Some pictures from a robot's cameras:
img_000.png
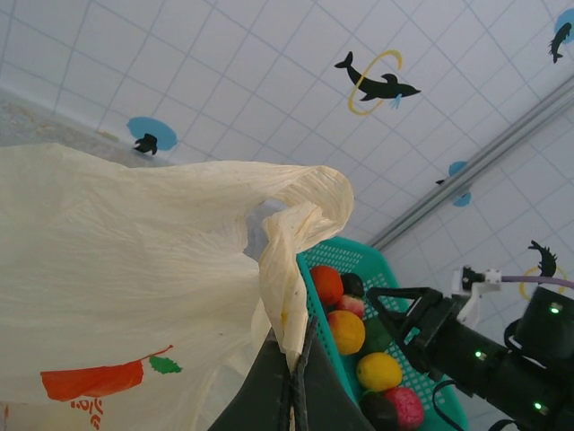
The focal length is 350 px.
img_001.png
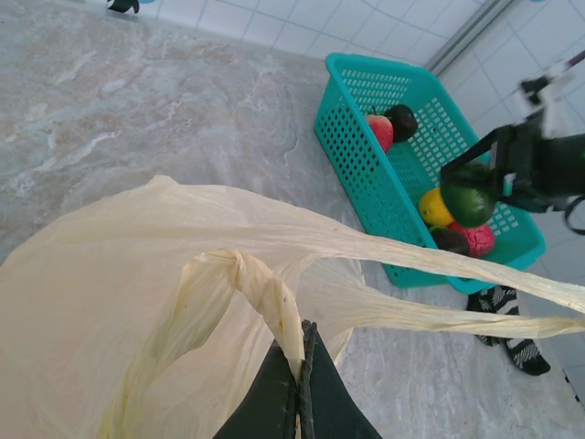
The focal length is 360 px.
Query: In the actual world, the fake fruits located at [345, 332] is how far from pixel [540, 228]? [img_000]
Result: 17.5 inches
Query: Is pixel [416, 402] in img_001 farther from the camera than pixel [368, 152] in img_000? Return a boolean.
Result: false
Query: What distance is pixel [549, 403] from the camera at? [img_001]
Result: 20.3 inches
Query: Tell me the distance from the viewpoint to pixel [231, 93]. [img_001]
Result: 19.9 inches
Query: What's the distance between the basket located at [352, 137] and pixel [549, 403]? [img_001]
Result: 18.9 inches
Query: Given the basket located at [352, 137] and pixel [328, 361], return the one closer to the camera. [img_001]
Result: pixel [328, 361]
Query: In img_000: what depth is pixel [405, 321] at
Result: 14.9 inches
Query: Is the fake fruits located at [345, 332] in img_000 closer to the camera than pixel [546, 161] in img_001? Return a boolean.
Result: false
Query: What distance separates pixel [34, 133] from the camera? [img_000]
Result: 20.3 inches
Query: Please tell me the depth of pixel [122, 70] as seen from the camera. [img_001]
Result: 17.1 inches
